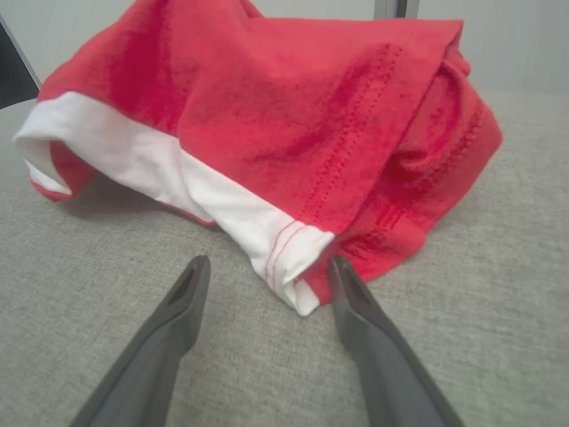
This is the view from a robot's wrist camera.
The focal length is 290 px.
In three-dimensional space, how far apart are pixel [391, 337] and pixel [251, 241]?
A) 5 cm
B) 36 cm
C) 19 cm
D) 10 cm
A

In three-dimensional space, how far apart are pixel [515, 402] and pixel [258, 88]?
A) 21 cm
B) 12 cm
C) 6 cm
B

In three-dimensional space, how far apart are pixel [156, 132] and pixel [129, 164]? Round it.
2 cm

Farther one, pixel [156, 132] or pixel [391, 337]?
A) pixel [156, 132]
B) pixel [391, 337]
A

Distance from camera to pixel [251, 241]: does it exceed 4.9 cm?
A) Yes
B) No
A

